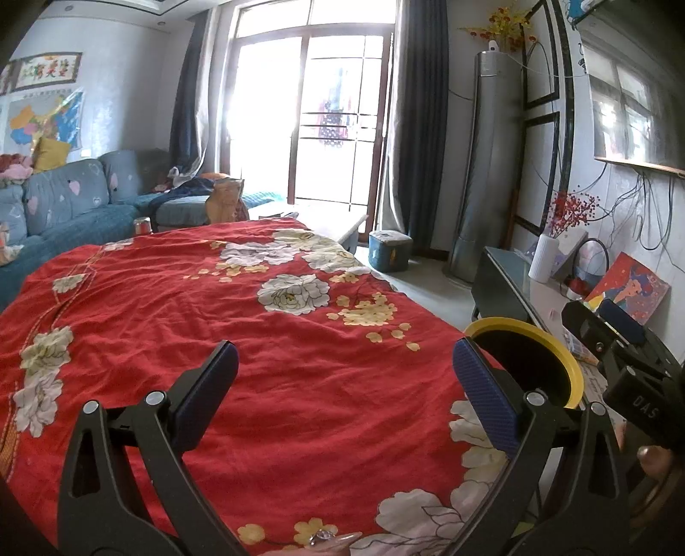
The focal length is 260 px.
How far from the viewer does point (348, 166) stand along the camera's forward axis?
2.318m

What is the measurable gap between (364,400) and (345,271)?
260 mm

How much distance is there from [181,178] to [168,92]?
1.348m

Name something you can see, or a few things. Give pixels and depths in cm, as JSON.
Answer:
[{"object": "orange snack bag", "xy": [223, 201], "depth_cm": 96.2}, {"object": "bin", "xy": [557, 342], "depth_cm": 39.7}, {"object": "small can", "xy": [142, 225], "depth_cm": 66.8}, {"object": "red floral cloth", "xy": [266, 364], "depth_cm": 25.5}]

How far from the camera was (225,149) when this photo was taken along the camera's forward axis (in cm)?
236.8

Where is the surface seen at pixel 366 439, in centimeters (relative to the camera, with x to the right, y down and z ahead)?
(2.0, 13.5, 18.2)

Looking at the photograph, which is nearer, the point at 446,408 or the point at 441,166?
the point at 446,408

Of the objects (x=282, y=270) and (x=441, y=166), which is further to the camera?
(x=441, y=166)

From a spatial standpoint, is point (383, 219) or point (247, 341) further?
point (383, 219)

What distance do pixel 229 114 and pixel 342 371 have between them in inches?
113.46

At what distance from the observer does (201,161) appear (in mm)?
2150

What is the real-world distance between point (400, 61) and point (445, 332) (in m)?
2.078

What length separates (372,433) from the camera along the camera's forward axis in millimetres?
188

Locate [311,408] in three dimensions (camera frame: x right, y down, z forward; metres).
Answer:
(-0.027, 0.120, 0.210)

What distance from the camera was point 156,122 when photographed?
7.219 ft

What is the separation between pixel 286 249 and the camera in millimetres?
551

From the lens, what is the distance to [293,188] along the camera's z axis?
242.1cm

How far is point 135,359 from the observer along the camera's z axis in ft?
0.688
